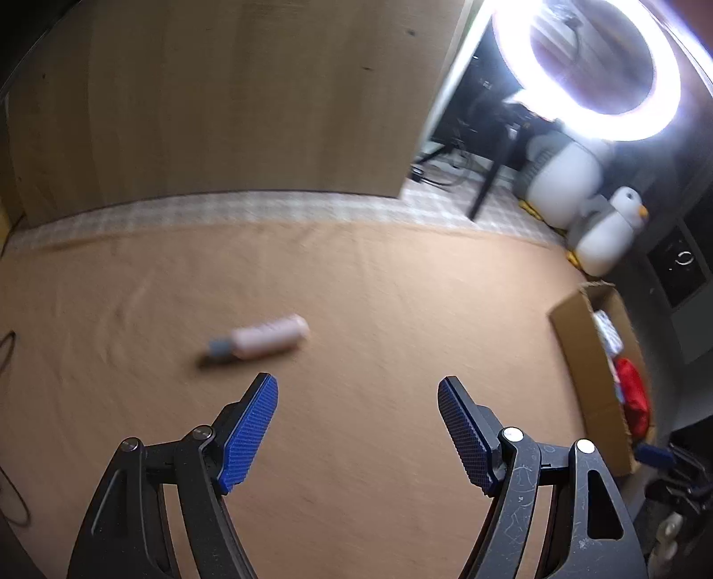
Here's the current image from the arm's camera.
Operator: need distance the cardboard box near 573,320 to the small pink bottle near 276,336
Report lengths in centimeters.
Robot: roughly 33.5 centimeters
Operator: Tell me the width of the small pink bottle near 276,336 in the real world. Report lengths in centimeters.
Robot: Probably around 2.2 centimeters.
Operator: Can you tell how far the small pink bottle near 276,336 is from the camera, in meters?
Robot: That's 0.182 meters.
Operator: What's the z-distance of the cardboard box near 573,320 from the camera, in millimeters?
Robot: It's 264 millimeters away.
